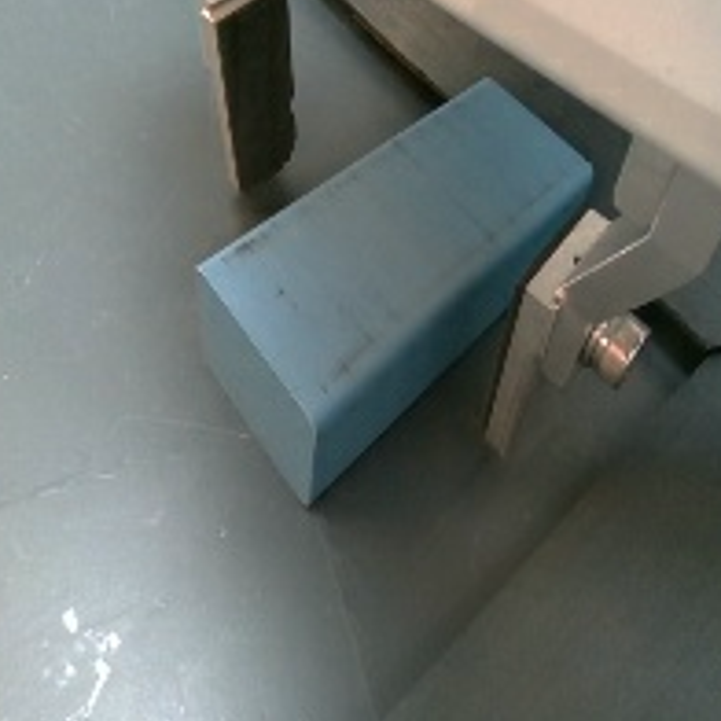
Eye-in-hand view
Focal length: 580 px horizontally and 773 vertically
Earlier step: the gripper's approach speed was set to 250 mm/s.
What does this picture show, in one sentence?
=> It shows a scuffed blue block on a grey surface, between the two fingers of a gripper.
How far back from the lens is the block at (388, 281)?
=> 12.6 cm
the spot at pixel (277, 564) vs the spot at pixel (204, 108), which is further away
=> the spot at pixel (204, 108)
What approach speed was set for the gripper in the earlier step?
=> The approach speed was set to 250 mm/s.
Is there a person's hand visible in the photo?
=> No, there isn't.
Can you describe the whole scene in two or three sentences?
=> A blue block with dark scuff marks on its top rests on a smooth grey surface. Parts of a gripper reach in from the top and right, with a finger on either side of the block. The surface has some scratches and a few pale marks near the lower left.
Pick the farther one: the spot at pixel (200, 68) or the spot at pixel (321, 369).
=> the spot at pixel (200, 68)
